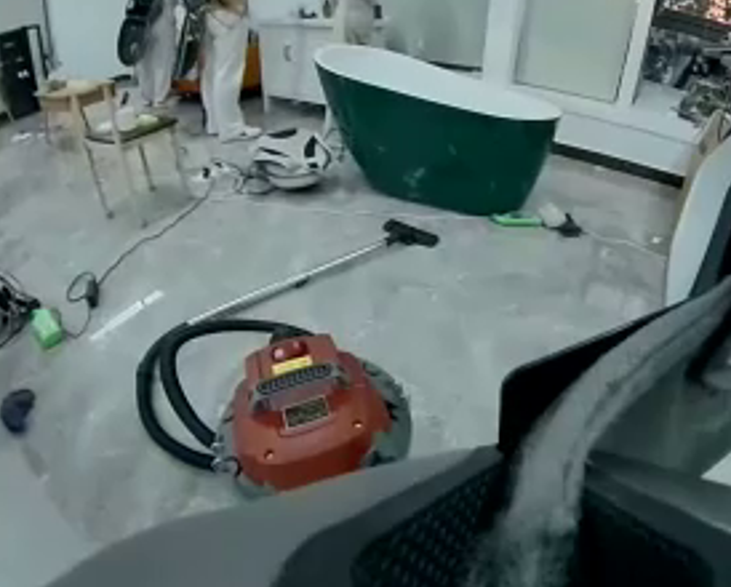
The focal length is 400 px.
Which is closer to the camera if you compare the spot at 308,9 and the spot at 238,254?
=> the spot at 238,254
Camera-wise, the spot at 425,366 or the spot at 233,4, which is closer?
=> the spot at 425,366
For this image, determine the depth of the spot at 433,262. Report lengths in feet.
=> roughly 5.1 feet
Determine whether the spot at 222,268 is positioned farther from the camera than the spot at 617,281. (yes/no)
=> yes
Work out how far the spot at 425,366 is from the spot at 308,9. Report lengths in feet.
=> roughly 11.1 feet
